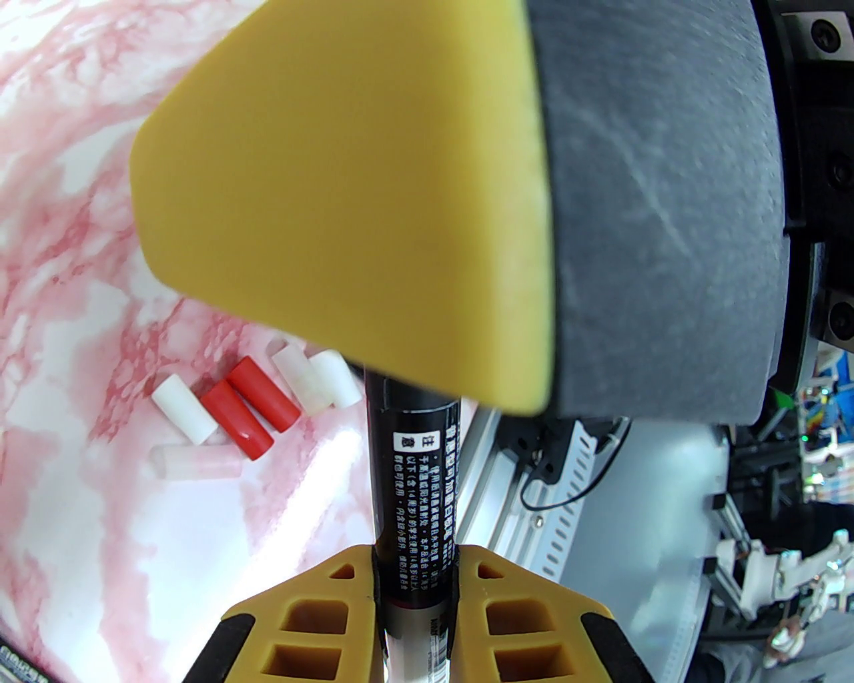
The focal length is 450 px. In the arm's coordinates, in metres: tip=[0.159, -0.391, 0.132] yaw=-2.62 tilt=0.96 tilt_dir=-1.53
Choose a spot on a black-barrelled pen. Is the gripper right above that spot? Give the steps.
Black-barrelled pen: at (413, 466)
Spot straight below the gripper: (241, 517)
Error right in the picture ≈ -0.015 m (as if seen from straight overhead; perspective puts the point's pixel right of the landing spot)
Error up in the picture ≈ 0.017 m
Picture right, in the arm's axes = (cos(yaw), sin(yaw)) = (cos(-2.62), sin(-2.62)) = (-0.867, -0.498)
Picture up, in the arm's axes = (-sin(yaw), cos(yaw)) = (0.498, -0.867)
Move = error right * picture right + error up * picture up = -0.015 * (-0.867, -0.498) + 0.017 * (0.498, -0.867) = (0.021, -0.007) m
New position = tip + move = (0.159, -0.391) + (0.021, -0.007) = (0.180, -0.398) m
Distance to move = sqrt(0.021^2 + (-0.007)^2) = 0.022 m
Lined up (within 0.02 m)? 0.022 >= 0.02, so no
